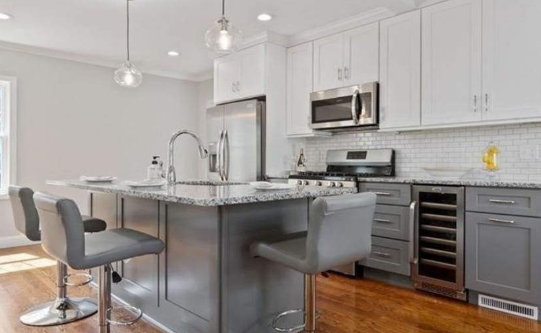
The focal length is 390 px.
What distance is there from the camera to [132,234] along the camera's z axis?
2.22m

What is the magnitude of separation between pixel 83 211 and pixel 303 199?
13.3 feet

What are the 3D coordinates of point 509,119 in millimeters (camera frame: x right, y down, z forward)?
(1831, -363, 2978)

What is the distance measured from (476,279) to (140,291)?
2399 millimetres

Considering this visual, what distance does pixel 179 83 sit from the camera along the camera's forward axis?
645 cm

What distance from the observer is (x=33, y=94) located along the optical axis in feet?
16.1

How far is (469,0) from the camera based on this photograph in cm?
318

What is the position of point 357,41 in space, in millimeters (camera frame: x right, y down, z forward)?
(882, -1266, 3941)

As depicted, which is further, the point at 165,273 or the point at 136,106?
the point at 136,106

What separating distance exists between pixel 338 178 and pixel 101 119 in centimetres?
364

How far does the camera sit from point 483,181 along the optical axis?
2.86 metres

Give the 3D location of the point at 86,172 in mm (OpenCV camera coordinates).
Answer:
(-2550, 85, 5399)

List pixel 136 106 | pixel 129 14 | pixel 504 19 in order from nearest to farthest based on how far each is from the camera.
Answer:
pixel 504 19, pixel 129 14, pixel 136 106

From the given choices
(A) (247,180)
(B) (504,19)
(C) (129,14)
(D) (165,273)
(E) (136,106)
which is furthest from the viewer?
(E) (136,106)

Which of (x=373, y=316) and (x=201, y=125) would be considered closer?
(x=373, y=316)

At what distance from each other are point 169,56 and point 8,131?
2.18 m

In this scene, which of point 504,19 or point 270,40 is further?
point 270,40

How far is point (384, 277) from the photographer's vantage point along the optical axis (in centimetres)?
346

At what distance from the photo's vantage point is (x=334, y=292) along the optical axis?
10.5 ft

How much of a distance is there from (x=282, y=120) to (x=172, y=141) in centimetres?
198

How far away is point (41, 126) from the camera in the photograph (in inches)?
196

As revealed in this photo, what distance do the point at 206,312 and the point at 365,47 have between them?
295cm

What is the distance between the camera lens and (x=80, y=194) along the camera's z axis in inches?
208
